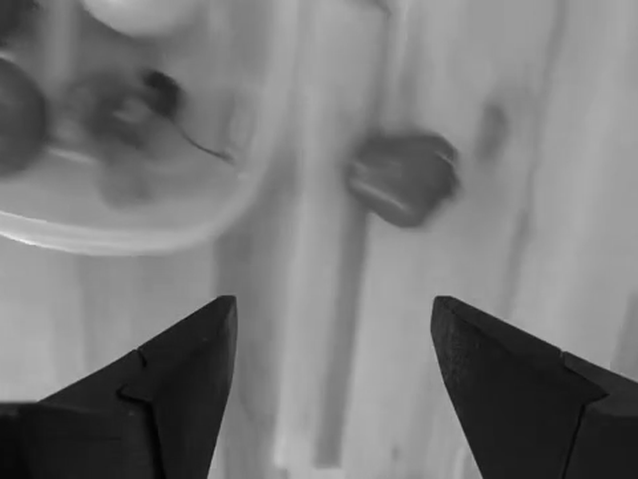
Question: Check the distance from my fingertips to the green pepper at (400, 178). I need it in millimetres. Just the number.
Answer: 116

